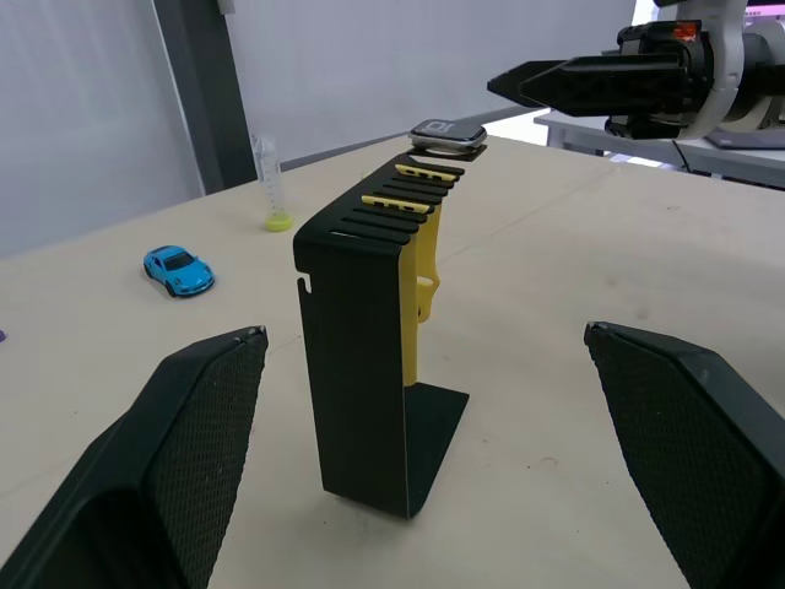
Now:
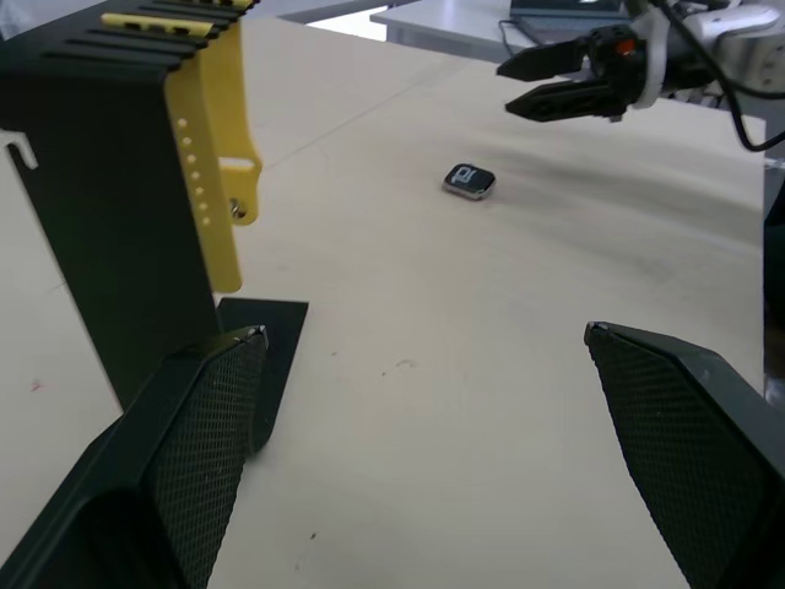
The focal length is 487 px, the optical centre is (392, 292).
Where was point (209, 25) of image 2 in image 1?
[427, 205]
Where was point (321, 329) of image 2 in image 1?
[475, 418]
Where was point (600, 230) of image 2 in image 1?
[769, 352]
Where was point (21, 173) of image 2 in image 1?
[300, 295]
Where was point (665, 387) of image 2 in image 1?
on the gripper
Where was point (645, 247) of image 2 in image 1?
out of view
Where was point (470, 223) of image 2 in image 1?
hidden
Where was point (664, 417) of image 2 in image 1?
on the gripper
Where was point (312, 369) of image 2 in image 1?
[465, 453]
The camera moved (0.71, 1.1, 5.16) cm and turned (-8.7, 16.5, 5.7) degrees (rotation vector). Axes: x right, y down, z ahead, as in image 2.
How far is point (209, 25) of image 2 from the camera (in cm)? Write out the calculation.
In image 1: (427, 205)
Lens distortion: small
Without the rotation = (427, 205) rotated by (8.7, -16.5, -5.7) degrees = (270, 126)
Shift in y = 126 − 25 = 101 px
Pixels from centre = 126 − 292 = -166 px
Depth = (focal length × move down − pixels from centre × move ahead) ÷ shift = (487 × 1.1 − (-166) × 5.16) ÷ 101 = (535.7 − (-856.56)) ÷ 101 = 1392.26 ÷ 101 = 13.8 cm
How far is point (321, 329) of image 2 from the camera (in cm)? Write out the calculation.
In image 1: (475, 418)
Lens distortion: small
Without the rotation = (475, 418) rotated by (8.7, -16.5, -5.7) degrees = (341, 339)
Shift in x = 341 − 321 = 20 px
Pixels from centre = 341 − 392 = -51 px
Depth = (focal length × move right − pixels from centre × move ahead) ÷ shift = (487 × 0.71 − (-51) × 5.16) ÷ 20 = (345.77 − (-263.16)) ÷ 20 = 608.93 ÷ 20 = 30.4 cm
